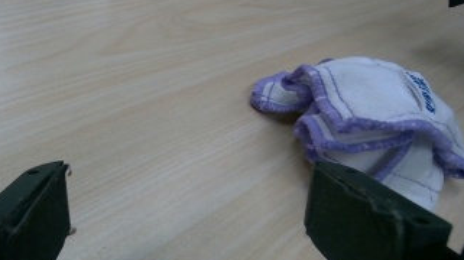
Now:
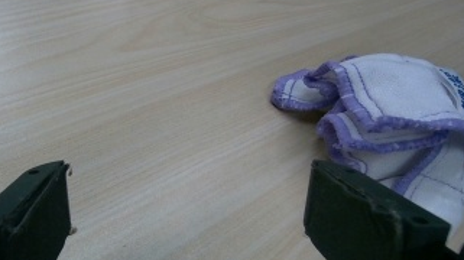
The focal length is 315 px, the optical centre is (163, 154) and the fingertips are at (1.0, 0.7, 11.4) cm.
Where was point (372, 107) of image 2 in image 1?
[343, 109]
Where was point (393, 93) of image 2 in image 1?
[363, 95]
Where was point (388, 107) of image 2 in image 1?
[358, 109]
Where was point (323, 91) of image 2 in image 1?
[299, 94]
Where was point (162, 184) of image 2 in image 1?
[142, 185]
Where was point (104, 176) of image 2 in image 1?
[85, 179]
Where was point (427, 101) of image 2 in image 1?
[393, 103]
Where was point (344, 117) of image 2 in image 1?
[318, 119]
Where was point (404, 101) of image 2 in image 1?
[372, 103]
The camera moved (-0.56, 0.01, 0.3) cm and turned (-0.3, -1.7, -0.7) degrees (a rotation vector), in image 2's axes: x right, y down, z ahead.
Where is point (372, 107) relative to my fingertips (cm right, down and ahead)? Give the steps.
Match in image 1: (343, 109)
Lens distortion: small
Corrected for the turn = (343, 109) rotated by (0.3, 1.7, 0.7) degrees = (356, 109)
Disparity in x = 356 - 372 = -16 px
Pixels from centre = 356 - 163 = 193 px
Depth = (focal length * move right - pixels from centre * move ahead) / disparity = (315 * (-0.56) - 193 * 0.3) / (-16) = (-176.4 - 57.9) / (-16) = -234.3 / (-16) = 14.6 cm
Right of the camera = (x - centre x) * depth / focal length = (372 - 163) * 14.6 / 315 = 9.7 cm
Down from the camera = (y - centre y) * depth / focal length = (107 - 154) * 14.6 / 315 = -2.2 cm
Offset = (right, down, depth) - fingertips = (9.7, -2.2, 14.6) - (1.0, 0.7, 11.4) = (8.7, -2.9, 3.2) cm
Between the fingers? no
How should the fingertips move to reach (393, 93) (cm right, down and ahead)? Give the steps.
Match in image 1: (363, 95)
Lens distortion: small
Corrected for the turn = (363, 95) rotated by (0.3, 1.7, 0.7) degrees = (377, 95)
Disparity in x = 377 - 393 = -16 px
Pixels from centre = 377 - 163 = 214 px
Depth = (focal length * move right - pixels from centre * move ahead) / disparity = (315 * (-0.56) - 214 * 0.3) / (-16) = (-176.4 - 64.2) / (-16) = -240.6 / (-16) = 15.0 cm
Right of the camera ~ 11.1 cm
Down from the camera ~ -3.0 cm
Offset = (right, down, depth) - fingertips = (11.1, -3.0, 15.0) - (1.0, 0.7, 11.4) = (10.1, -3.7, 3.6) cm
Between the fingers? no
